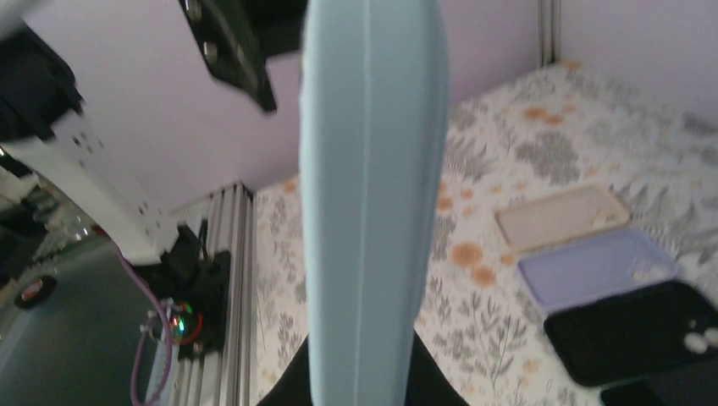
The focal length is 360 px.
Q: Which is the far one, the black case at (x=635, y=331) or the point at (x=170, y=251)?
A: point at (x=170, y=251)
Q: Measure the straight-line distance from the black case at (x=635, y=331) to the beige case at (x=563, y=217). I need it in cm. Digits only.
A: 17
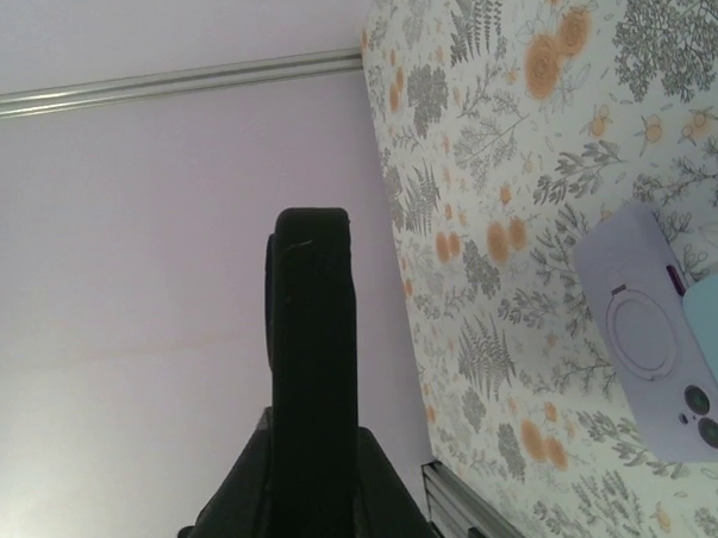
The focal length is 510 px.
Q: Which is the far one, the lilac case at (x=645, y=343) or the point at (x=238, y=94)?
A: point at (x=238, y=94)
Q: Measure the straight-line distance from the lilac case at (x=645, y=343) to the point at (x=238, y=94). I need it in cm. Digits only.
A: 76
